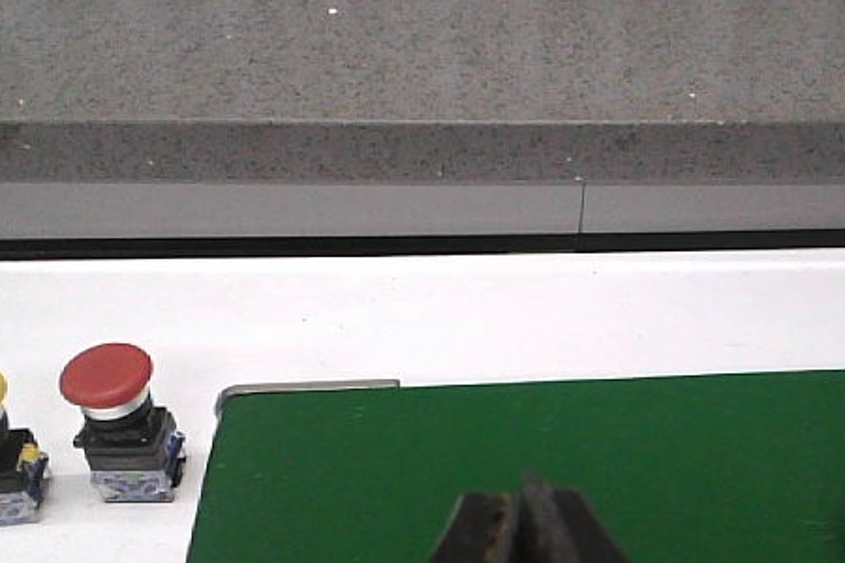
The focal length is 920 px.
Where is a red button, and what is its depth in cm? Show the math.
Position in the image: (106, 374)
Opposite edges: (61, 376), (149, 376)
Size in pixels = 149 - 61 = 88 px
Actual size ≈ 3.7 cm
Distance = focal length × actual size / size in pixels = 920 × 3.7 / 88 = 38.7 cm
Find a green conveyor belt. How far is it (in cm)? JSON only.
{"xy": [727, 481], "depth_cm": 37.2}
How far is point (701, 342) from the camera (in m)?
0.537
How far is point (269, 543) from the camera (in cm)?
34.7
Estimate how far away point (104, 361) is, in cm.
41.1
